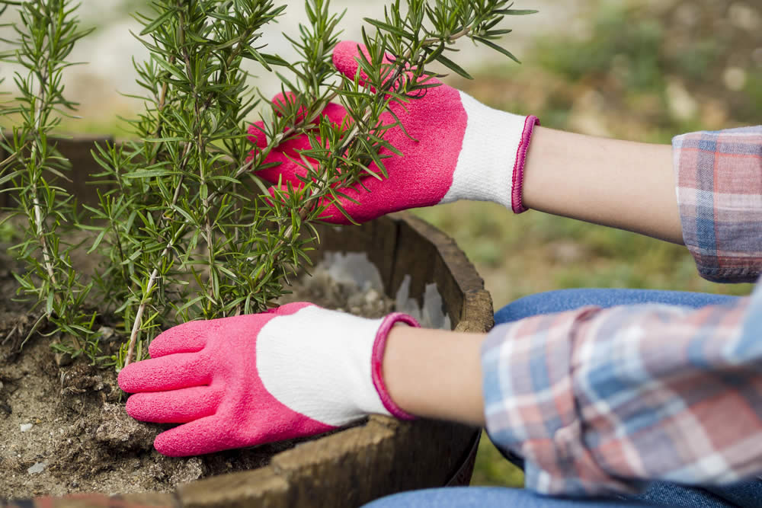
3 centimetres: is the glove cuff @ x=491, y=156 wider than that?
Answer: Yep
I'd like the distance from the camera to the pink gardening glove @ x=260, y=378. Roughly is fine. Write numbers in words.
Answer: Sixty-seven centimetres
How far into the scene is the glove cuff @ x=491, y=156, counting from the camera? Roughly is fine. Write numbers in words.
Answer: Seventy-eight centimetres
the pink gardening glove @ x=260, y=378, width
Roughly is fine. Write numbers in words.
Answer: Nine centimetres
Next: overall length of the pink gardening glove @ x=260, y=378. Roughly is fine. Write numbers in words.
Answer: Twenty-one centimetres
